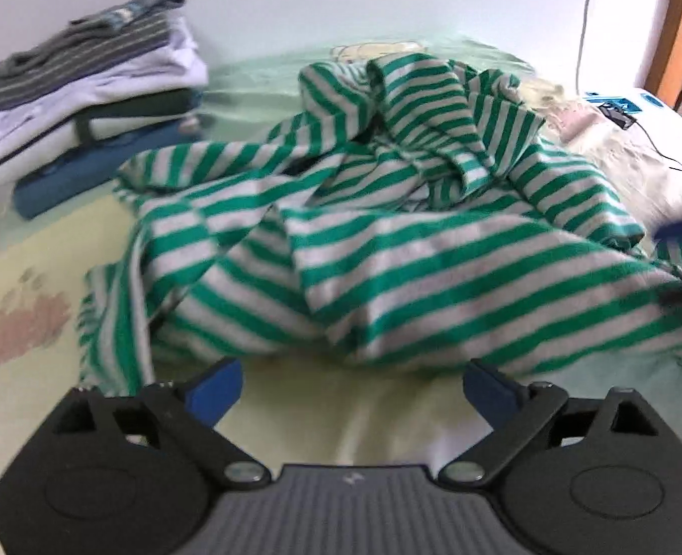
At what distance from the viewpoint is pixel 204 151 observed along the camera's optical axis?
209 mm

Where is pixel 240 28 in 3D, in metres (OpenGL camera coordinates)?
(-0.145, 0.346, -0.426)

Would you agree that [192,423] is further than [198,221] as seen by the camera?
No

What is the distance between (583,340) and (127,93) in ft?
1.281

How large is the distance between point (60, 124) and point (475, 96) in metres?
0.361

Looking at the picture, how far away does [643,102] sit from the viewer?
29.43 inches

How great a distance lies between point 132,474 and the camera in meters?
0.054

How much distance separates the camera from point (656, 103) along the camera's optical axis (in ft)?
2.499

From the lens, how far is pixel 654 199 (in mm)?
272

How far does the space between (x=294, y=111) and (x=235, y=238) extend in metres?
0.237

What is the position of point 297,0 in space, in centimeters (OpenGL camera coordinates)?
(-6.7, 39.3, -42.5)

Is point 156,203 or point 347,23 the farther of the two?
point 347,23

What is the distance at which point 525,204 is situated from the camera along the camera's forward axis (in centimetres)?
24.6

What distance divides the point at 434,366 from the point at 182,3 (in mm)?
392

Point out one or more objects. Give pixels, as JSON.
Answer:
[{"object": "cartoon-print bedsheet", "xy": [33, 319]}, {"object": "cable", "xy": [586, 10]}]

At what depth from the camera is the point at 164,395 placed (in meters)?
0.088

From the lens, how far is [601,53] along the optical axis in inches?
27.45
